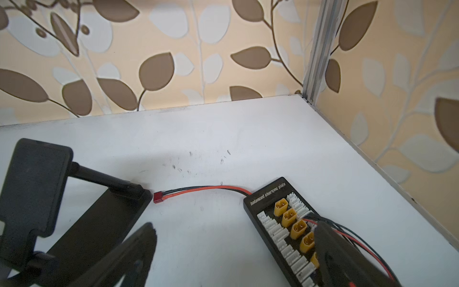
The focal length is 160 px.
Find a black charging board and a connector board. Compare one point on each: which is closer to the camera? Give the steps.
Black charging board: at (259, 202), depth ≈ 20.2 cm
Connector board: at (287, 235), depth ≈ 17.2 cm
Compare the depths: 17.2 < 20.2
Answer: connector board
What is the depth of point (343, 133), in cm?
36.4
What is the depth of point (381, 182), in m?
0.239
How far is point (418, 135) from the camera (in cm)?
22.1
